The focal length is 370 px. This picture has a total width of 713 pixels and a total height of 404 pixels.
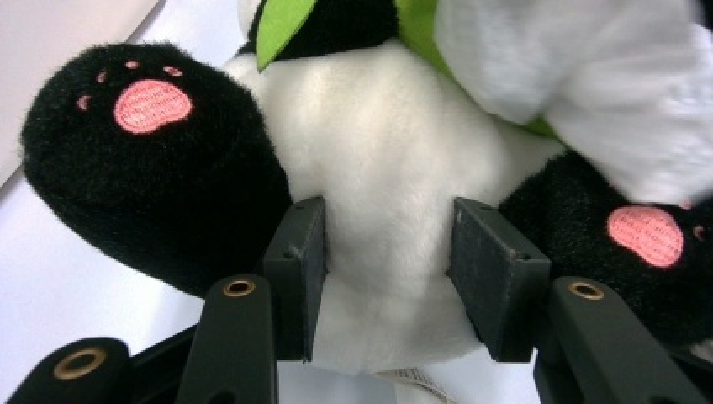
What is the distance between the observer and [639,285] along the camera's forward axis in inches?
3.47

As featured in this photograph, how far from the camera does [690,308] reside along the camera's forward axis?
0.09 m

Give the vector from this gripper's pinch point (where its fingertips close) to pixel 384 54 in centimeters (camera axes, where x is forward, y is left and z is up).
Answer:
(0.1, 0.1, 5.4)

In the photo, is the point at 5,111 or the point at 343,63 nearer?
the point at 343,63

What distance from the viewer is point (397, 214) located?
0.311 ft

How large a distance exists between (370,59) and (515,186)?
58 mm

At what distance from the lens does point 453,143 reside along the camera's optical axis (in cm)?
9.7

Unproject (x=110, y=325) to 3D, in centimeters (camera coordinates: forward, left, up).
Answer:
(18.4, 12.6, -6.3)

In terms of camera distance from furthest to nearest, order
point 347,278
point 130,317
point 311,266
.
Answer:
point 130,317 > point 347,278 > point 311,266

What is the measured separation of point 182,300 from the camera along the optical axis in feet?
0.61

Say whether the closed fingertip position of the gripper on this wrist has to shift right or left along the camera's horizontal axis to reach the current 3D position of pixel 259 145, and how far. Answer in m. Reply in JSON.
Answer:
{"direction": "left", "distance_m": 0.033}

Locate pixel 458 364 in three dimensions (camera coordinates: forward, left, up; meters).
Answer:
(0.168, -0.047, -0.075)

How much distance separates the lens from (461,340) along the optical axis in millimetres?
103

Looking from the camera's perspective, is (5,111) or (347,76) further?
(5,111)

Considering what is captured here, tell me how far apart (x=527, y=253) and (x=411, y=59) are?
0.07 m

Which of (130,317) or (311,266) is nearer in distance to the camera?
(311,266)

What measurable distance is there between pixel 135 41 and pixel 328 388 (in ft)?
0.88

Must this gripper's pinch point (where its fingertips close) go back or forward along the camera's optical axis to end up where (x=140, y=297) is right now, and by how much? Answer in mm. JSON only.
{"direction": "forward", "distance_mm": 76}

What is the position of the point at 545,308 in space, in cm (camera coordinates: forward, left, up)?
(6.6, -3.5, -1.9)

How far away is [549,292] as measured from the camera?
0.218 feet

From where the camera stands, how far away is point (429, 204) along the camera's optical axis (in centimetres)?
9.5

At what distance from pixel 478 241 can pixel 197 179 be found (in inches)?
2.62

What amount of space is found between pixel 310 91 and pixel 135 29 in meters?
0.23

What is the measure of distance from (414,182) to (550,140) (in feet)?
0.15

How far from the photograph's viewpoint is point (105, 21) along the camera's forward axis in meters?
0.24

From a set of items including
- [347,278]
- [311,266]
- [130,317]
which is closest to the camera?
[311,266]

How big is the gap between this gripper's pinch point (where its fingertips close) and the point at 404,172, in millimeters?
23
